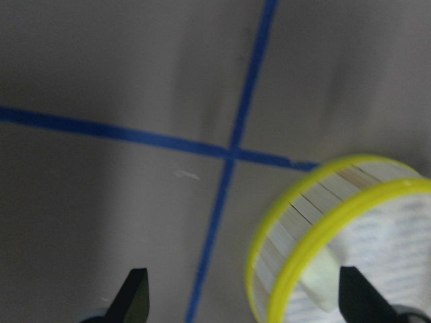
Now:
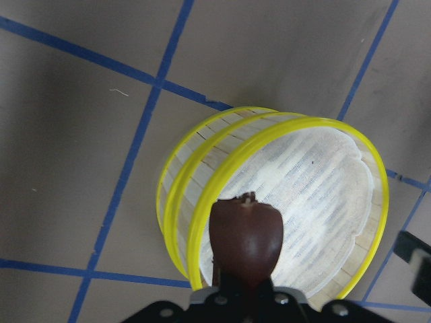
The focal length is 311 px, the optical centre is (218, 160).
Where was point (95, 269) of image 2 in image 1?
out of view
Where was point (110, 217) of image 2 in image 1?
[193, 312]
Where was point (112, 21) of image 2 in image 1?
[168, 94]
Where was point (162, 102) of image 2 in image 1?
[239, 175]
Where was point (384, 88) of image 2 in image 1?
out of view
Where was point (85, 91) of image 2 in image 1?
[147, 183]
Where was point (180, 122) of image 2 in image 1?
[262, 194]
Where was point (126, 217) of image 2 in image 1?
[211, 309]
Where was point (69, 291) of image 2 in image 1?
out of view
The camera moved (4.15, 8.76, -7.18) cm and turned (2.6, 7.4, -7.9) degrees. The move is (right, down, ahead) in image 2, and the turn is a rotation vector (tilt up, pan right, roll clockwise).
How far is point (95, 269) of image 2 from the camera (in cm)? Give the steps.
Match in image 1: out of view, so can't triangulate
Depth by eye ≈ 37.2 cm
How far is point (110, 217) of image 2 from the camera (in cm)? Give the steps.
Match in image 1: (193, 312)
Lens distortion: small
Without the rotation = (193, 312) rotated by (-2.6, -7.4, 7.9) degrees = (128, 326)
Disparity in y = 326 - 217 = 109 px
Pixels from centre = 326 - 160 = 166 px
Depth = (focal length × move down - pixels from centre × move ahead) / disparity = (311 × 8.76 - 166 × (-7.18)) / 109 = (2724.36 - (-1191.88)) / 109 = 3916.24 / 109 = 35.9 cm
